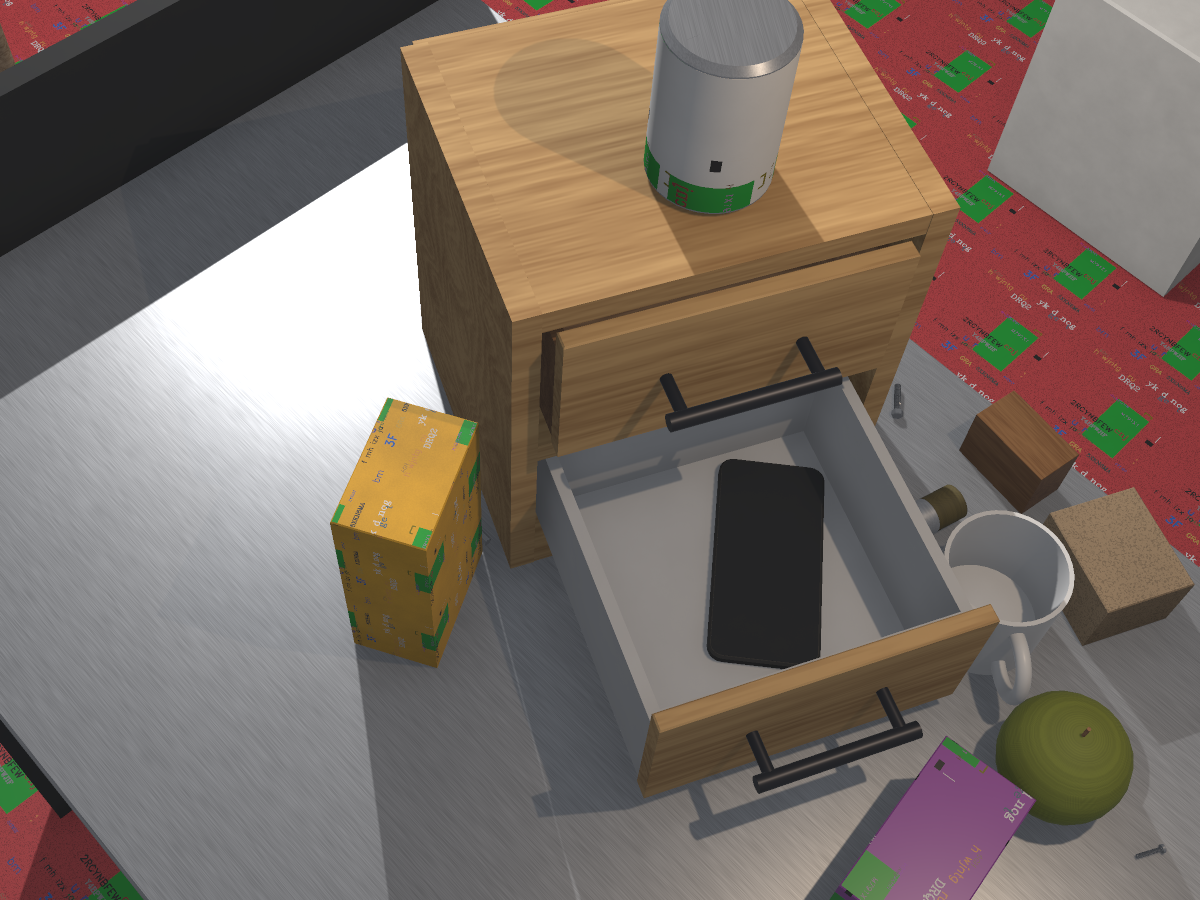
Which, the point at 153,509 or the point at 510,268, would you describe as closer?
the point at 510,268

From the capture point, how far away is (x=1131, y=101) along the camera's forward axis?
217.5 centimetres

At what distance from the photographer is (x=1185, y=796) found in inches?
37.78

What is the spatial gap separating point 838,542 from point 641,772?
225mm

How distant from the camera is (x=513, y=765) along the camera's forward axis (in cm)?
94.6

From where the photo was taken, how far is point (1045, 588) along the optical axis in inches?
39.26

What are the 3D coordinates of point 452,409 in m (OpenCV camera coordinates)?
(-0.108, -0.030, 1.082)

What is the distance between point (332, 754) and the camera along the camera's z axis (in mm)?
943

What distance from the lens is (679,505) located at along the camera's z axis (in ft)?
3.383

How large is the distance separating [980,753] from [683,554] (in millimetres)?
233

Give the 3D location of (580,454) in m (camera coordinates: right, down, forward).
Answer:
(-0.013, 0.003, 0.984)

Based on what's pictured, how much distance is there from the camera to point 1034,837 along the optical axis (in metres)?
0.940

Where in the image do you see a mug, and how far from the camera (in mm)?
(1015, 587), 1029 mm

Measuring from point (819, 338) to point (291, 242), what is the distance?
1.553ft

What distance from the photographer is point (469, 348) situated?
0.936m

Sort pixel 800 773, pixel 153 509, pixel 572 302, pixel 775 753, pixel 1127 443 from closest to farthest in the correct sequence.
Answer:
pixel 572 302, pixel 800 773, pixel 775 753, pixel 153 509, pixel 1127 443

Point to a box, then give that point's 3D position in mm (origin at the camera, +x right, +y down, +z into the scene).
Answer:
[410, 531], at (-108, 46, 844)

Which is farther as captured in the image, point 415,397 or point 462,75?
point 415,397

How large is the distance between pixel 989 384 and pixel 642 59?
1.475 m
